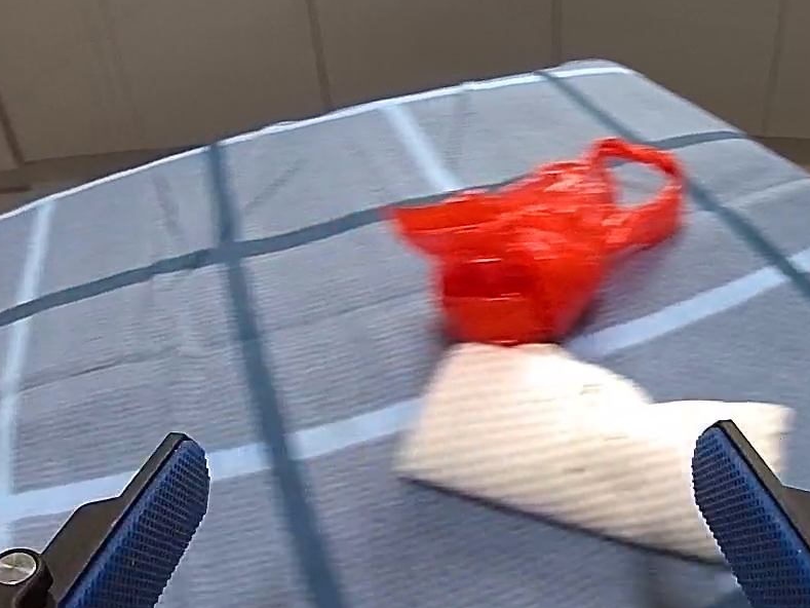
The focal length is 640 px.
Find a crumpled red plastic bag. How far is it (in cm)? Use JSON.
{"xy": [540, 243], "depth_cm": 20.3}
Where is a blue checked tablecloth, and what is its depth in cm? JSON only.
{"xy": [145, 367], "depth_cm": 21.6}
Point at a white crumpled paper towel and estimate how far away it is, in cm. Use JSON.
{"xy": [576, 459], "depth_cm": 16.1}
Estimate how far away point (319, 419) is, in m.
0.200
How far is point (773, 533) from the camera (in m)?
0.078
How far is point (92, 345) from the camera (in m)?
0.224
